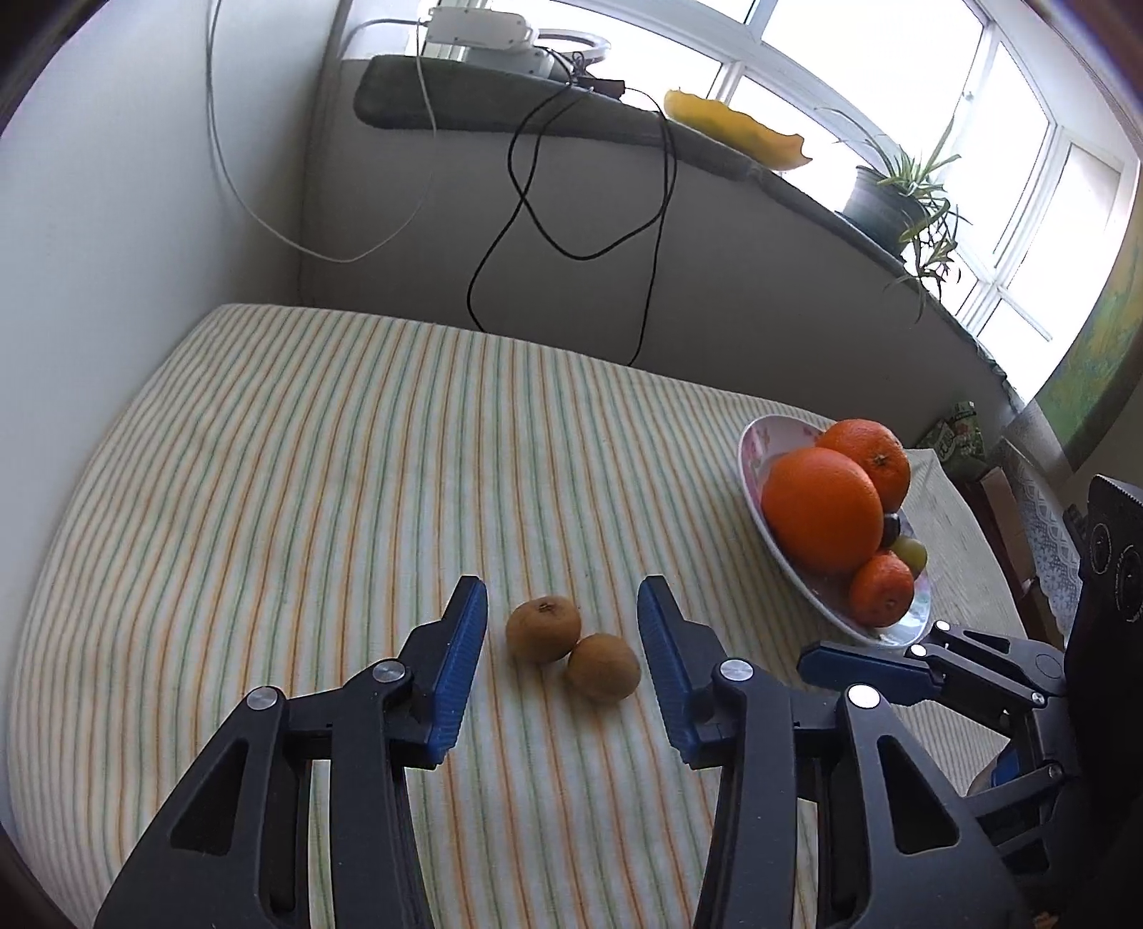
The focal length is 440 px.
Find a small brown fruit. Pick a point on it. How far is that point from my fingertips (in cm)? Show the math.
Where the fingertips would meet: pixel (561, 589), depth ≈ 13.1 cm
Small brown fruit: pixel (541, 630), depth ≈ 14.6 cm
Forward = object depth − fingertip depth = 14.6 − 13.1 = 1.5 cm
Right of the fingertips ≈ -0.7 cm
Down from the fingertips ≈ 2.0 cm
Distance = √(forward² + right² + down²) = √(1.5² + (-0.7)² + 2.0²) = 2.6 cm
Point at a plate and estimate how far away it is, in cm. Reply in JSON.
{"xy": [768, 436], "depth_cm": 26.6}
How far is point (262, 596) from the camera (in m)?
0.13
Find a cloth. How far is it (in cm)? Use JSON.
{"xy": [295, 494], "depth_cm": 16.5}
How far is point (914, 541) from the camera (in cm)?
21.3
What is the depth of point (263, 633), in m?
0.12
